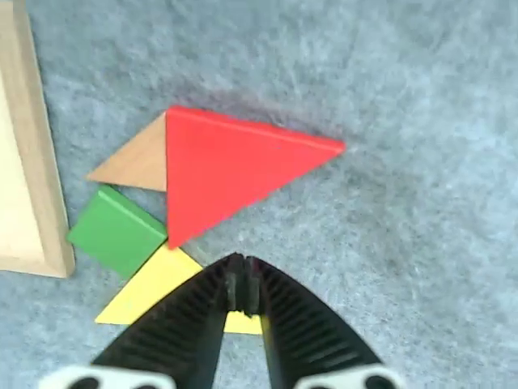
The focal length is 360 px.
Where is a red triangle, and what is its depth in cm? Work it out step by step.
Position in the image: (234, 166)
Opposite edges: (209, 111), (259, 199)
Span in the image = √((259 - 209)² + (199 - 111)²) = 101 px
True span ≈ 4.2 cm
Distance = focal length · true span / span in the image = 360 · 4.2 / 101 = 15.0 cm
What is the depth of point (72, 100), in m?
0.150
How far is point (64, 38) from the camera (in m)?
0.138
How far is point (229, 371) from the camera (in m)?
0.223
